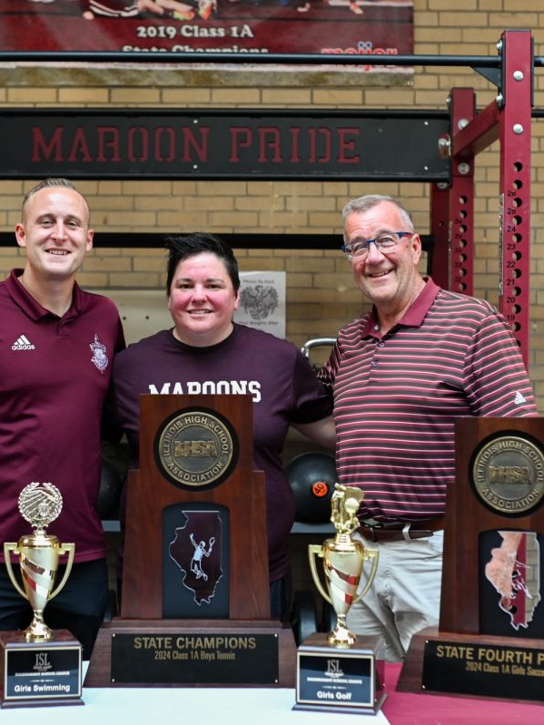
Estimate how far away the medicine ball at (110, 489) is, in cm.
413.3
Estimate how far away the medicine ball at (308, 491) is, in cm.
422.7
